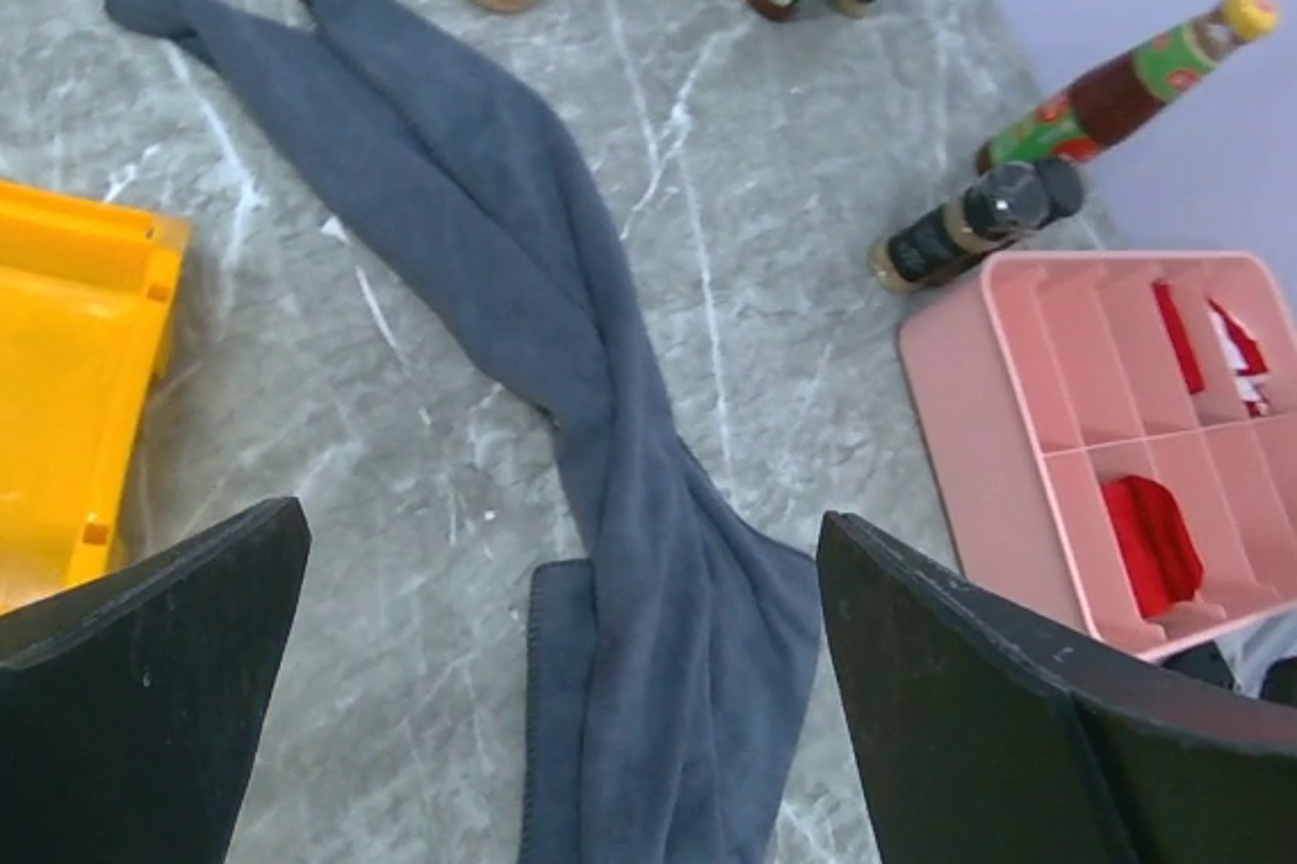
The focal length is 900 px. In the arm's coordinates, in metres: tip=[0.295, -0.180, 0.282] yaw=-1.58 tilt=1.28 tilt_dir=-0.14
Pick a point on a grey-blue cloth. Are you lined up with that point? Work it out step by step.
Grey-blue cloth: at (673, 644)
Where the gripper would land if it went straight down: (322, 664)
Offset right in the picture ≈ 0.159 m
Offset up in the picture ≈ 0.016 m
Picture right, in the arm's axes = (cos(yaw), sin(yaw)) = (cos(-1.58), sin(-1.58)) = (-0.009, -1.000)
Picture up, in the arm's axes = (-sin(yaw), cos(yaw)) = (1.000, -0.009)
Move = offset right × picture right + offset up × picture up = 0.159 × (-0.009, -1.000) + 0.016 × (1.000, -0.009) = (0.015, -0.159) m
New position = tip + move = (0.295, -0.180) + (0.015, -0.159) = (0.310, -0.339) m
Length of the move = √(0.015² + (-0.159)²) = 0.160 m
Lined up (within 0.02 m)? 0.160 ≥ 0.02, so no
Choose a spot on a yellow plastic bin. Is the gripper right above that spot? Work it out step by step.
Yellow plastic bin: at (19, 299)
Where the gripper would land if it went straight down: (322, 664)
Offset right in the picture ≈ -0.140 m
Offset up in the picture ≈ 0.136 m
Picture right, in the arm's axes = (cos(yaw), sin(yaw)) = (cos(-1.58), sin(-1.58)) = (-0.009, -1.000)
Picture up, in the arm's axes = (-sin(yaw), cos(yaw)) = (1.000, -0.009)
Move = offset right × picture right + offset up × picture up = -0.140 × (-0.009, -1.000) + 0.136 × (1.000, -0.009) = (0.137, 0.139) m
New position = tip + move = (0.295, -0.180) + (0.137, 0.139) = (0.432, -0.041) m
Length of the move = √(0.137² + 0.139²) = 0.195 m
Lined up (within 0.02 m)? 0.195 ≥ 0.02, so no
